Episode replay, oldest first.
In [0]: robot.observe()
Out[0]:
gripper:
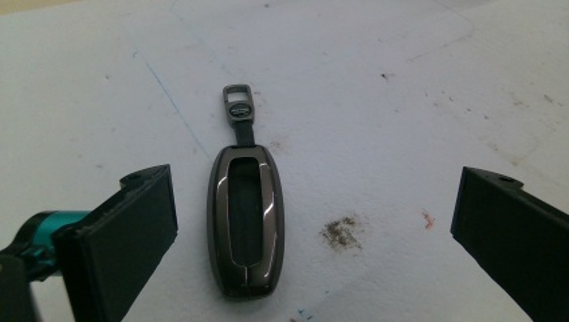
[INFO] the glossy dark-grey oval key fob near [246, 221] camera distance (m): 0.153
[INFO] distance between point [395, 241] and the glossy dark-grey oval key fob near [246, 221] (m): 0.085
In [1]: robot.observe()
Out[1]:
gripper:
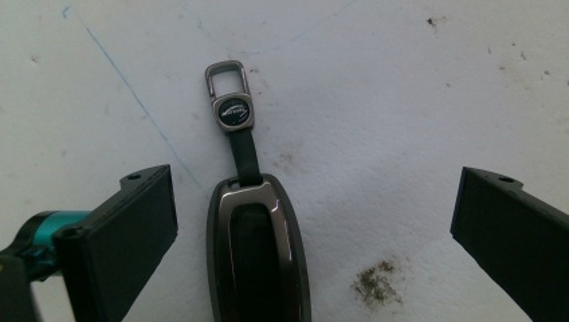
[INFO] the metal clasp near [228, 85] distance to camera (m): 0.160
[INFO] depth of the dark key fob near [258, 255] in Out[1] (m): 0.122
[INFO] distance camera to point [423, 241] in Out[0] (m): 0.164
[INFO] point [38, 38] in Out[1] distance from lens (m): 0.164
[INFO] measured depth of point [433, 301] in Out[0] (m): 0.146
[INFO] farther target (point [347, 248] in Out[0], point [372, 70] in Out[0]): point [372, 70] in Out[0]
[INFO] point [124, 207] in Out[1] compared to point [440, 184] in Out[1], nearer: point [124, 207] in Out[1]
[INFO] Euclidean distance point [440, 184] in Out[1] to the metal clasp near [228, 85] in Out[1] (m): 0.124
